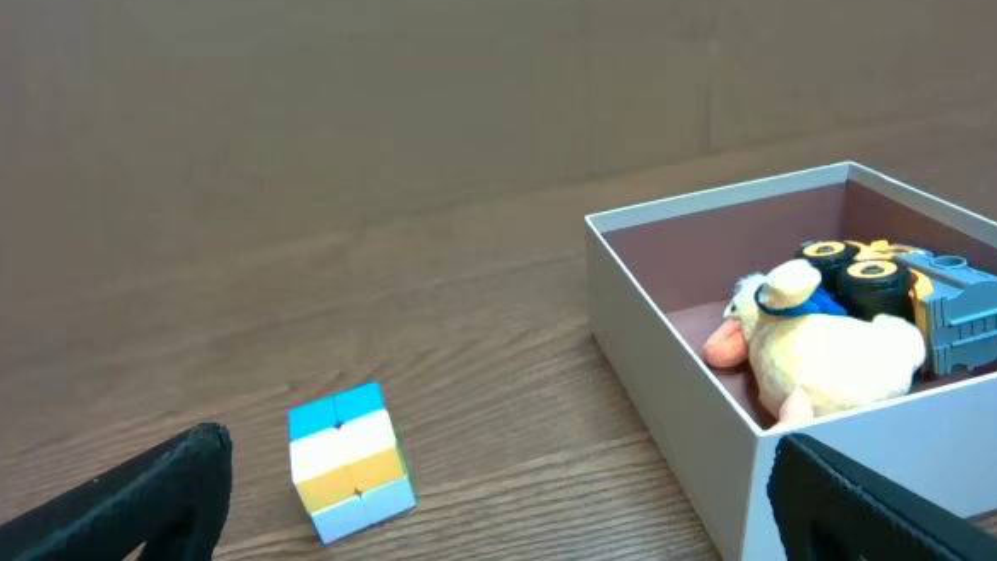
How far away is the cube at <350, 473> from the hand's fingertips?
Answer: 19.2 cm
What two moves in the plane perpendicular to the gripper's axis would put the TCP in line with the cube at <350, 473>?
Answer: left: 7.2 cm, then down: 13.3 cm
